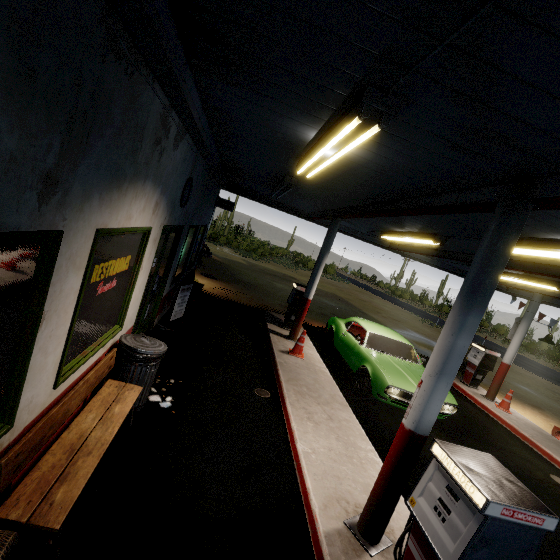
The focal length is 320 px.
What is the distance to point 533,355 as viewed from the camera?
33.9 meters

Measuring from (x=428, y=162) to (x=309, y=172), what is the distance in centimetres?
224

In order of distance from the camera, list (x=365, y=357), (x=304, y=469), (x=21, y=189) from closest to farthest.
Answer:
(x=21, y=189) → (x=304, y=469) → (x=365, y=357)

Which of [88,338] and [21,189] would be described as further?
[88,338]

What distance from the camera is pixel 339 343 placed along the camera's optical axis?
32.3ft

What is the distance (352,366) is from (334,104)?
279 inches

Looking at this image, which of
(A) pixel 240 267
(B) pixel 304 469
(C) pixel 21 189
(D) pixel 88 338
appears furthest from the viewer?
(A) pixel 240 267

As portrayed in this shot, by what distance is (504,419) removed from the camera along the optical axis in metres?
9.68

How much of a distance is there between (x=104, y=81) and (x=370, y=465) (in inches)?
223

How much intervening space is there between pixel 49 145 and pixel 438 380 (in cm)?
374

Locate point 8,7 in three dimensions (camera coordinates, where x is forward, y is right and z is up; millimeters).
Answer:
(1281, -1119, 1122)

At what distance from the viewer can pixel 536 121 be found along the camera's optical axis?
2.20 metres

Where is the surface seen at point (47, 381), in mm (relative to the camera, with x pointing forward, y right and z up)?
(2797, -2076, -904)

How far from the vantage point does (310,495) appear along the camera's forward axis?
393cm

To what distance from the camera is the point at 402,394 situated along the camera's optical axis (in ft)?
23.4

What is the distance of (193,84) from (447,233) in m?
6.00

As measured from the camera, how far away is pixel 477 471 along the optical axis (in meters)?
2.71

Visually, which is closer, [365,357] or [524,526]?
[524,526]

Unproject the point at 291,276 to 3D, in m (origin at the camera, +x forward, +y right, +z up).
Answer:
(32.95, 1.15, 0.37)

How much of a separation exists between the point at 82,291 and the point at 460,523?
3.69 metres

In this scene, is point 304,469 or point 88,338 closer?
point 88,338

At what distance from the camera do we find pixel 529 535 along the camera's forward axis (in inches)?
96.8

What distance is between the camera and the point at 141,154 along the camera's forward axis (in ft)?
10.6
